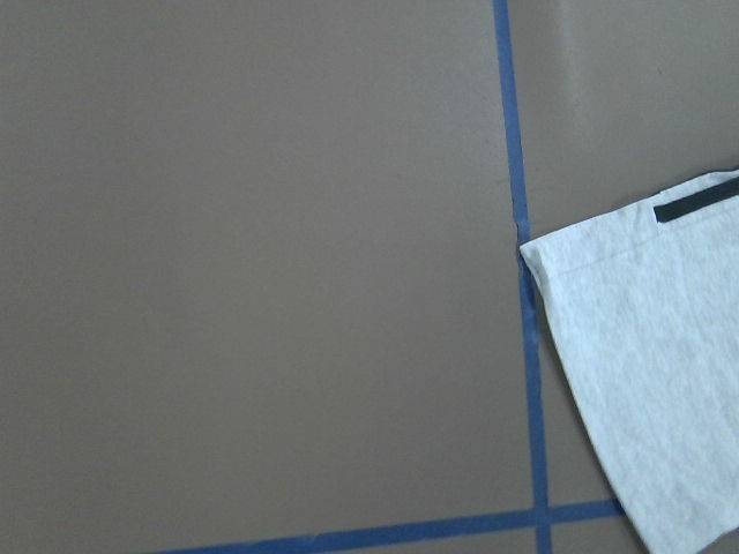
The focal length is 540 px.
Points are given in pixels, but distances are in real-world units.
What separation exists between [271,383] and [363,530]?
3.40 inches

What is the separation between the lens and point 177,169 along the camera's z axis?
27.5cm

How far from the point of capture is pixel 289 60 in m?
0.298

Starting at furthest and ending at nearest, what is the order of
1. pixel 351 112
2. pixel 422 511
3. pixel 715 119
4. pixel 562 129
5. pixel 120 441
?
pixel 715 119, pixel 562 129, pixel 351 112, pixel 422 511, pixel 120 441

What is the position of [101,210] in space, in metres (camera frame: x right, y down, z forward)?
(-0.132, -0.034, 0.263)

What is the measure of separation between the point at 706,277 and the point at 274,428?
273 mm

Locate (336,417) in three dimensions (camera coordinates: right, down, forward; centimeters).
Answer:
(-1.7, 7.0, 27.4)

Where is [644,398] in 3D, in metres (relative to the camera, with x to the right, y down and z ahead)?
(0.160, 0.069, 0.312)

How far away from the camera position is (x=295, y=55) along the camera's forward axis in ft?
0.982

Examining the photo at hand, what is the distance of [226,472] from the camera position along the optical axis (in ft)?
0.849

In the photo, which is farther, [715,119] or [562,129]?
[715,119]

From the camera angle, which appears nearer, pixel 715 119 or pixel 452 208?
pixel 452 208

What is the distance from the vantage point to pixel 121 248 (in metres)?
0.263

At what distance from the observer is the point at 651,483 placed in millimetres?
305

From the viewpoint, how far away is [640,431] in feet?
1.012

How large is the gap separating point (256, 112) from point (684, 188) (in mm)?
265

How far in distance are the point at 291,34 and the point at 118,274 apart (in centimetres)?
16.1

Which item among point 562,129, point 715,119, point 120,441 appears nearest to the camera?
point 120,441

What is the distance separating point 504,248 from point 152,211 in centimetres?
19.1

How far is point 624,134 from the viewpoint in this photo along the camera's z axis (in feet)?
1.118

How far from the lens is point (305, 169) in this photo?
0.953 ft

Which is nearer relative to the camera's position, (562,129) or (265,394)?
(265,394)

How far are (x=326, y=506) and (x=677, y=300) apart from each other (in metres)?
0.237
